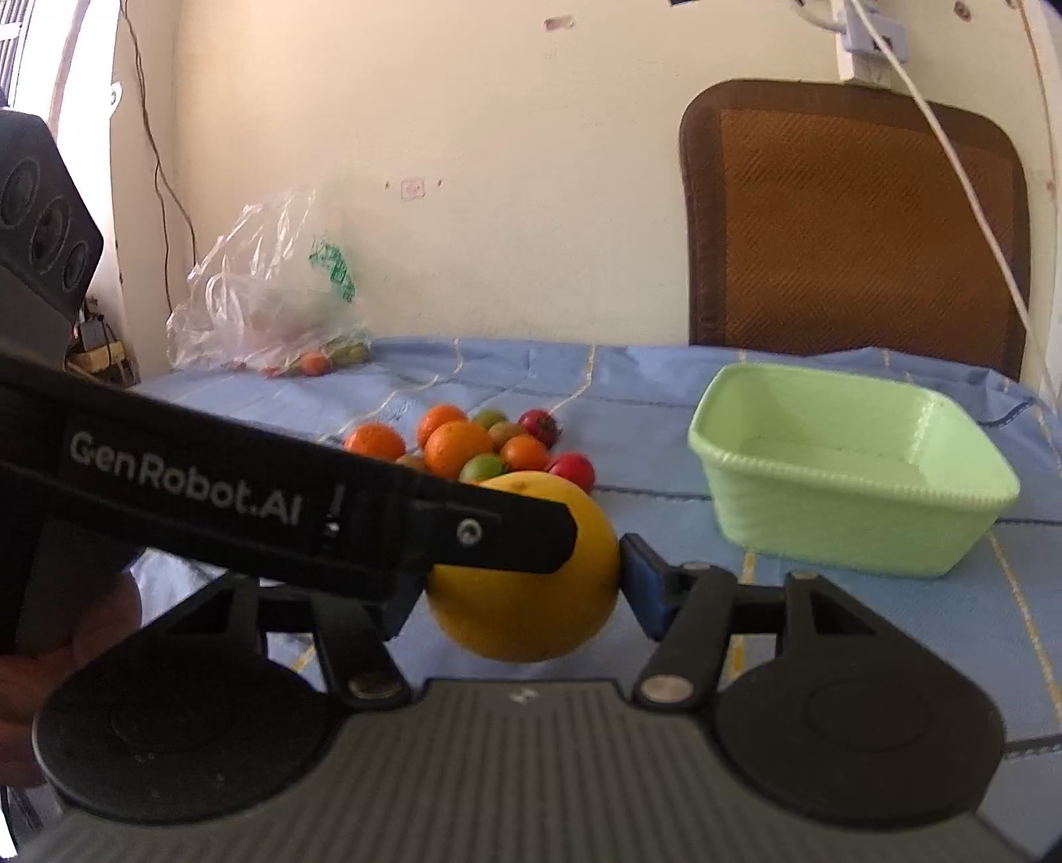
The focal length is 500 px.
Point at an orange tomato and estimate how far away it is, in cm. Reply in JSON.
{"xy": [374, 439], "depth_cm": 29.0}
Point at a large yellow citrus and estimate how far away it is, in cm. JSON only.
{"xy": [499, 615], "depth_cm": 10.8}
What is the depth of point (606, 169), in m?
0.436
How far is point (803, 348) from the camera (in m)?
0.408
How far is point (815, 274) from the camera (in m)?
0.376
